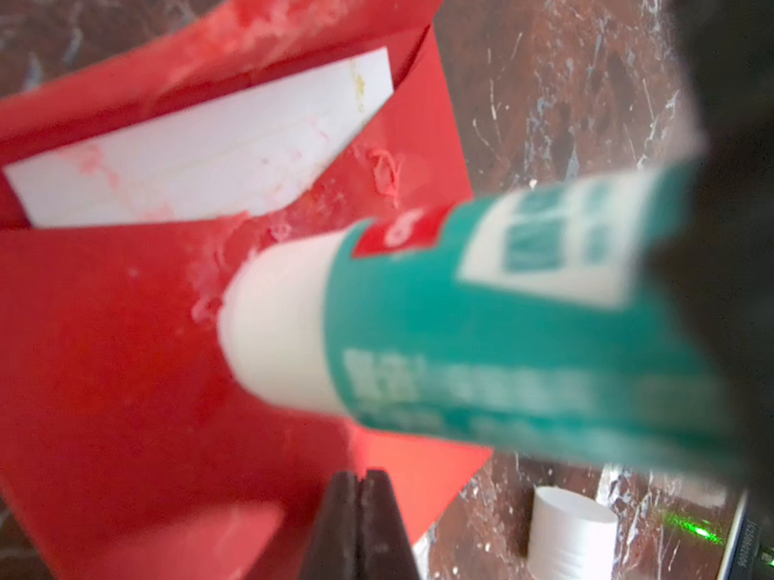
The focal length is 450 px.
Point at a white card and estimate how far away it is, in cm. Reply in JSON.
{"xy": [205, 151], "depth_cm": 7.8}
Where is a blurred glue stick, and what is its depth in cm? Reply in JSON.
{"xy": [450, 318], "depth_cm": 3.7}
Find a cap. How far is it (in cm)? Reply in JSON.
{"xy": [571, 550], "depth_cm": 13.2}
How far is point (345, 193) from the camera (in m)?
0.097
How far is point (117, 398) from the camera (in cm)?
7.0
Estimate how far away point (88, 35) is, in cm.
6.9
